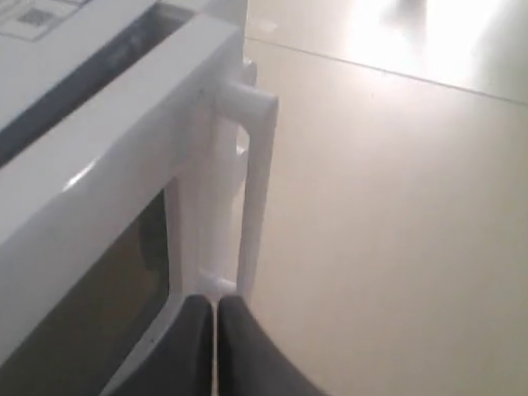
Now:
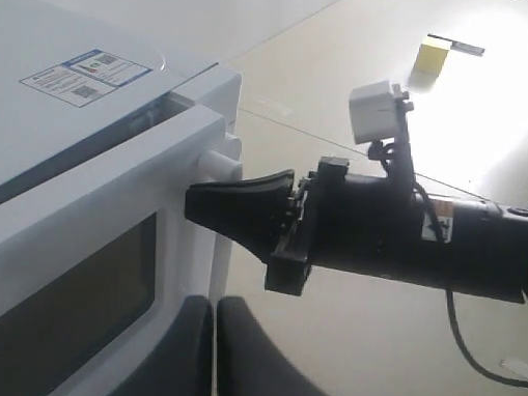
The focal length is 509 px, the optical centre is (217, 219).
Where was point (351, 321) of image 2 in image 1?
[399, 269]
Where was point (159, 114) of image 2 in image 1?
[146, 39]
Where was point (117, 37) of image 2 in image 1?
out of view
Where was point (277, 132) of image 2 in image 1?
[265, 53]
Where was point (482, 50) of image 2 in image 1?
out of view
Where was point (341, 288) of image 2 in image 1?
[379, 231]
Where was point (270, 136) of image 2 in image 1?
[258, 59]
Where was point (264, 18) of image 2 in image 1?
out of view
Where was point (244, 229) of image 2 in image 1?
moved
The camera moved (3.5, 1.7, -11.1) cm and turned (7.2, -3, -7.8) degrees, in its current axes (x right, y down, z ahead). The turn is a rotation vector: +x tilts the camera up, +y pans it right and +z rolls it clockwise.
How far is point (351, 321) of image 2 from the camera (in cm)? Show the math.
In image 1: (399, 269)
Lens distortion: small
With the camera's turn undone = (399, 269) rotated by (-7.2, 3, 7.8) degrees = (421, 364)
Disparity in x = 421 − 351 = 70 px
Pixels from centre = 421 − 217 = 204 px
Depth = (focal length × move right − pixels from centre × move ahead) / disparity = (509 × 3.5 − 204 × (-11.1)) / 70 = (1781.5 − (-2264.4)) / 70 = 4045.9 / 70 = 57.8 cm
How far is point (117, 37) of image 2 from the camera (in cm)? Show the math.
In image 1: out of view, so can't triangulate
Depth ≈ 49.1 cm
